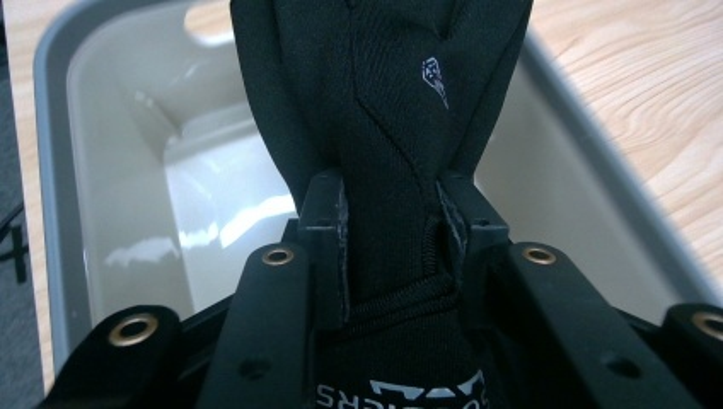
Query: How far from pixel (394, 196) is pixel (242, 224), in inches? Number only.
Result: 6.1
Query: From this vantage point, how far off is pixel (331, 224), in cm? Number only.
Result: 8.3
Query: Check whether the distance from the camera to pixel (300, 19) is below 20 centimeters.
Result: Yes.
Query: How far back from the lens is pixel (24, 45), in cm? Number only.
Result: 25.4
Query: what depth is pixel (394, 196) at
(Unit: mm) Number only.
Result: 100
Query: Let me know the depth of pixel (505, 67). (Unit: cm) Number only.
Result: 12.1
